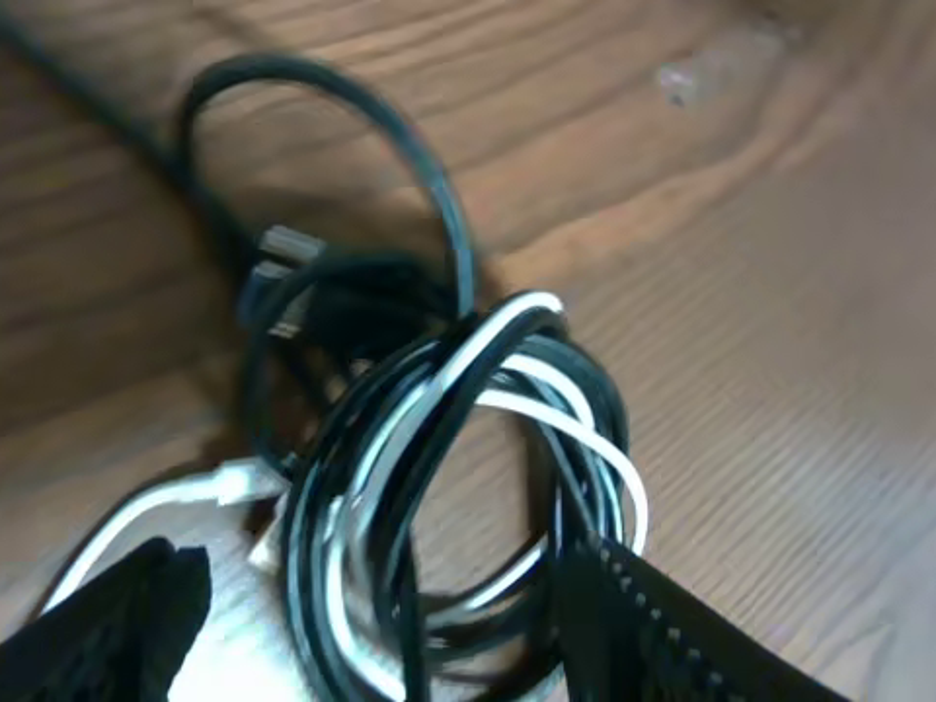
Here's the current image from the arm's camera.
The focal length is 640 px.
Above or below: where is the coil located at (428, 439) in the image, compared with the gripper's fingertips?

Above.

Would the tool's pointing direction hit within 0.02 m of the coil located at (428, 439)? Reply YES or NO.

YES.

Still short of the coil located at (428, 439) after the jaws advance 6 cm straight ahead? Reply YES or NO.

NO.

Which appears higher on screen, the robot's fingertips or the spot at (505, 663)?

The robot's fingertips.

